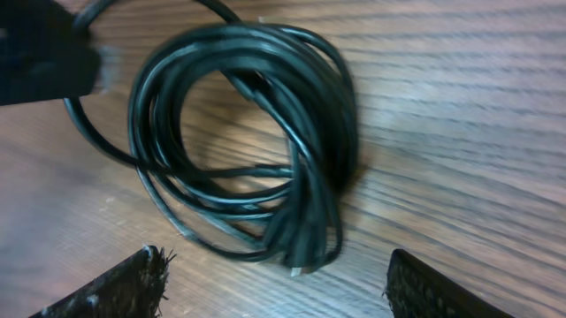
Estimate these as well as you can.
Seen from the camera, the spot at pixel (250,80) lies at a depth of 134 mm.
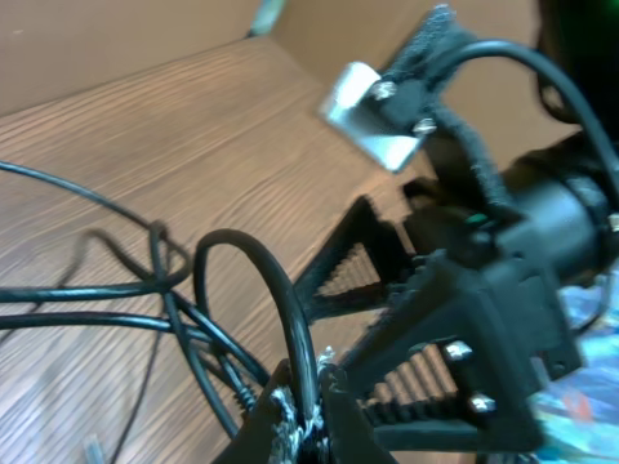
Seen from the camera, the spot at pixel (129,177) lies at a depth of 545 mm.
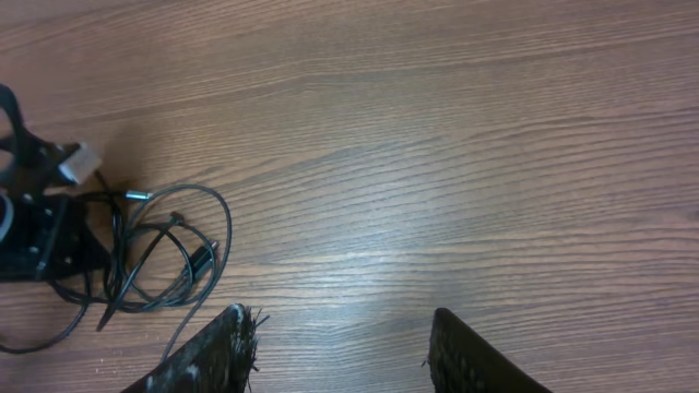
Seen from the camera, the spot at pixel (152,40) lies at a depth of 473 mm.
